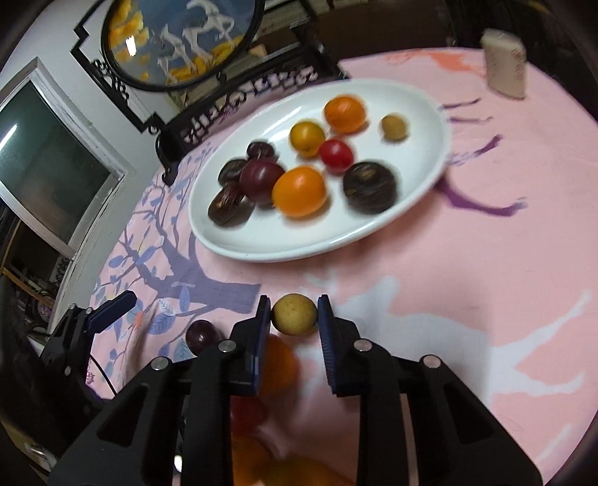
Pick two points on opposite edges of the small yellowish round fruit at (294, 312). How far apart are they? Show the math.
True span: about 2.3 cm
Edges: (293, 335), (296, 293)
Apparent span = sqrt((296 - 293)^2 + (335 - 293)^2) = 42 px
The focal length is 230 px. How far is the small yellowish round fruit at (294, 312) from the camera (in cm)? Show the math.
Distance from the camera = focal length * true span / apparent span = 230 * 2.3 / 42 = 12.6 cm
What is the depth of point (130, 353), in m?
0.195
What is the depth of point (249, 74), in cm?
32.2
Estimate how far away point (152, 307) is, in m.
0.216
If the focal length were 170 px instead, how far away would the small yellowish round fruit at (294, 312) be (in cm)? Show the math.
Distance from the camera = focal length * true span / apparent span = 170 * 2.3 / 42 = 9.3 cm
